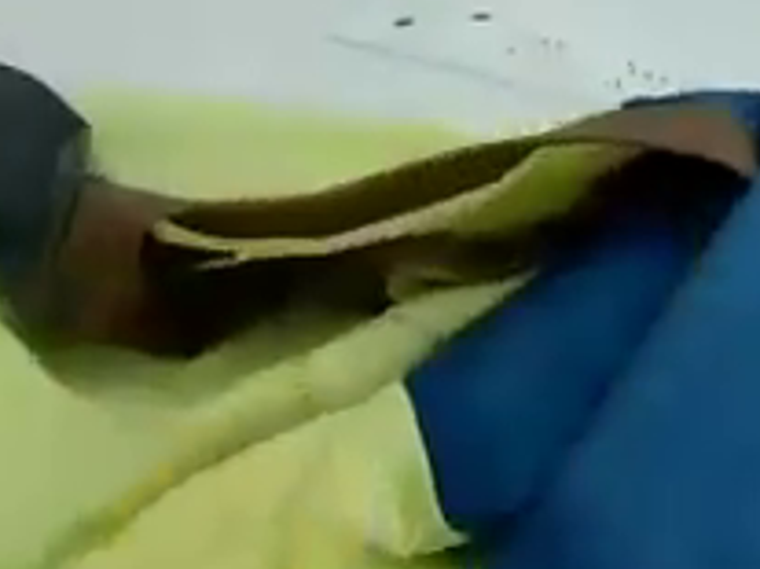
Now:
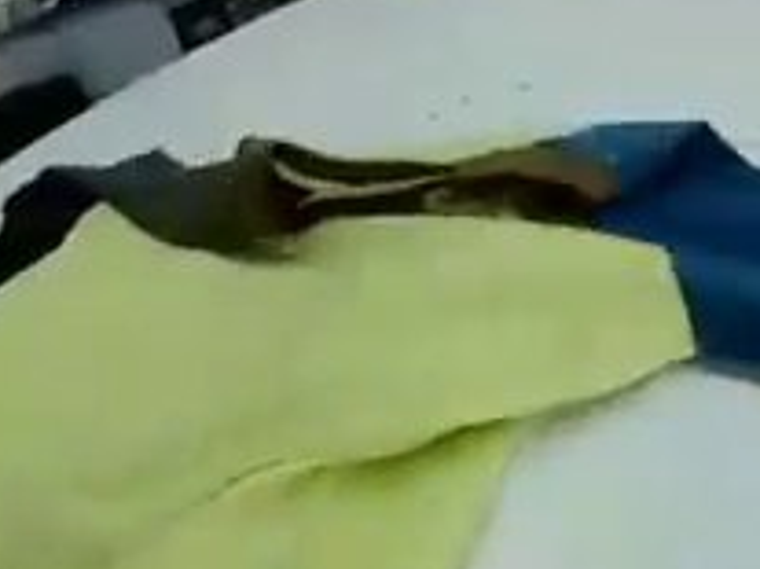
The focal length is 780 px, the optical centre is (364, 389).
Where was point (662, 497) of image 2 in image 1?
out of view
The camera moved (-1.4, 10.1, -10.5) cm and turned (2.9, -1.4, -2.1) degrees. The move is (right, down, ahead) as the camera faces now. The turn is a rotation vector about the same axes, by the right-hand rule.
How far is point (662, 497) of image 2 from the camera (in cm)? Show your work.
In image 1: out of view, so can't triangulate
Depth by eye ≈ 21.3 cm
